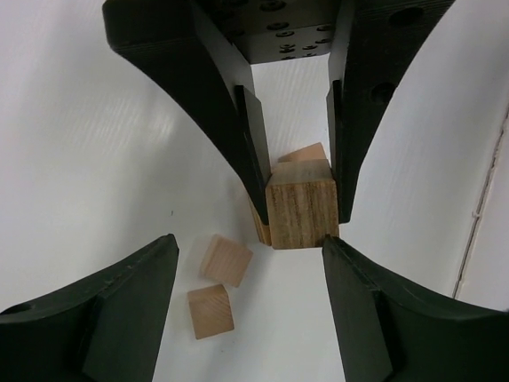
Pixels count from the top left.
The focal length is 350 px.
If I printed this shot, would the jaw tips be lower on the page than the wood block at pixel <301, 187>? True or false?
True
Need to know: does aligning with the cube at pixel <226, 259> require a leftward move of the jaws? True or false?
True
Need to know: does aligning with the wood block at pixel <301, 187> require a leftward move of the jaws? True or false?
False
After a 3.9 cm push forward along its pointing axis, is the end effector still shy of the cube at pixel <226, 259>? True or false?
True
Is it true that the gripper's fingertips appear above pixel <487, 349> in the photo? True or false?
True
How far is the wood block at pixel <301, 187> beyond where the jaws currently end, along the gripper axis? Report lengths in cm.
1.7 cm
